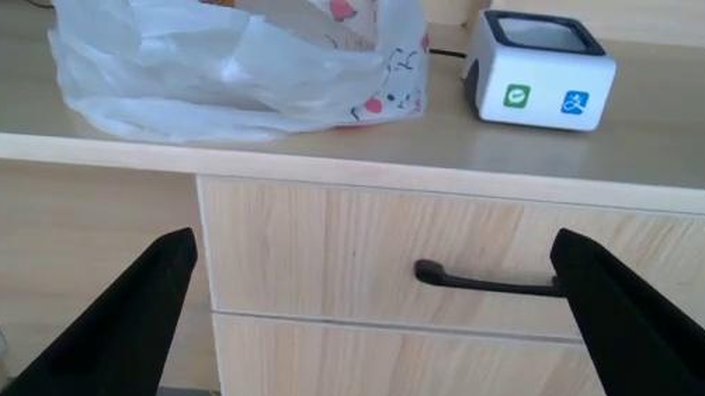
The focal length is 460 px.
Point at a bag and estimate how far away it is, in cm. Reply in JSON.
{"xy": [232, 63], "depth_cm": 22.9}
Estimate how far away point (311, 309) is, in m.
0.394
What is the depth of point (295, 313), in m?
0.399
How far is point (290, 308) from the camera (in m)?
0.394
